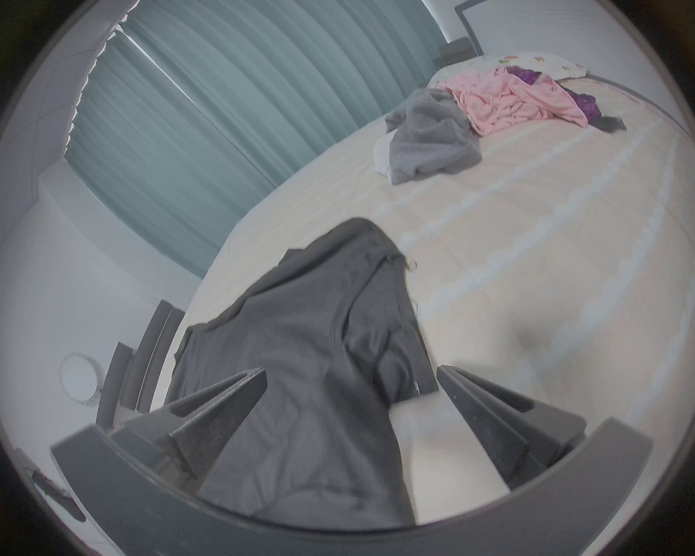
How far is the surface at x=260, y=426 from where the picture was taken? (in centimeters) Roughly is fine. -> About 15 centimeters
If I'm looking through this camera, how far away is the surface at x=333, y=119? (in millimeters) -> About 1062 millimeters
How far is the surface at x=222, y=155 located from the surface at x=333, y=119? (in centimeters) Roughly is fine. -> About 90 centimeters
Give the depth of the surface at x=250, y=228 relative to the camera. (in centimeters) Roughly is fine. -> About 74 centimeters
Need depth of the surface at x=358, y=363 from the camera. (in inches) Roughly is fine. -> About 5 inches
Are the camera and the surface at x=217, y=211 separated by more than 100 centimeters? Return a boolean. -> True
